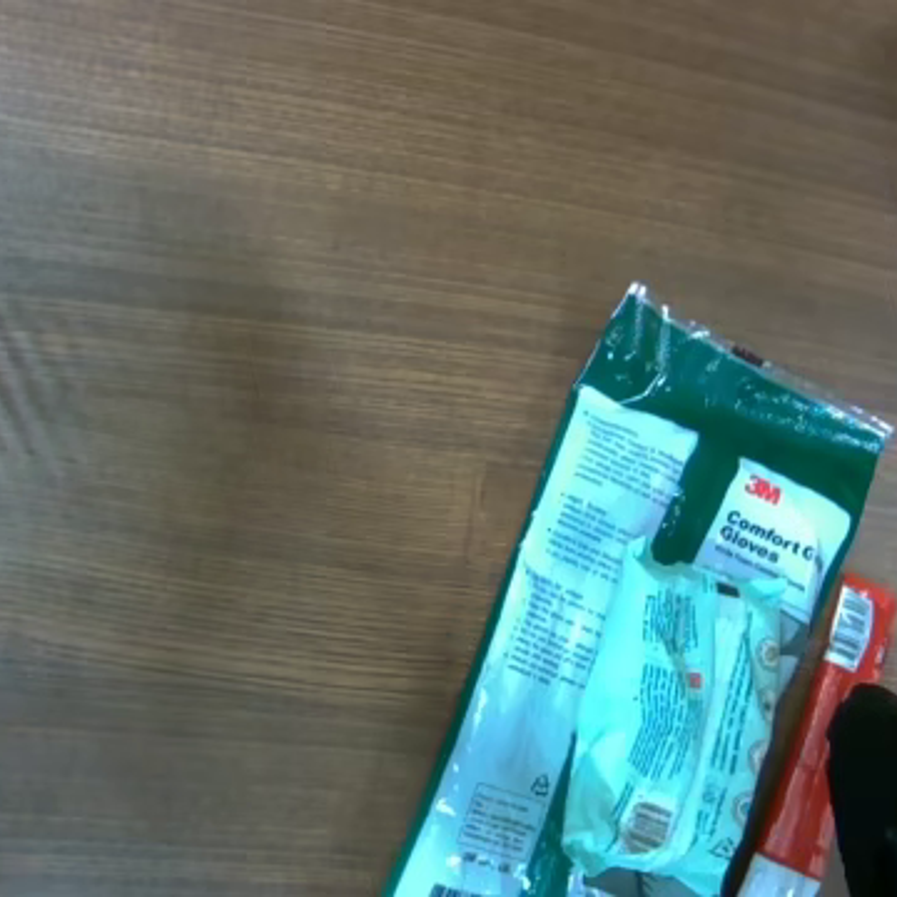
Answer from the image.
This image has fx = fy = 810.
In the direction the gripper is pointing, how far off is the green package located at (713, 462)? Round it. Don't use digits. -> Twenty-two centimetres
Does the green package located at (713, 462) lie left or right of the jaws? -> Right
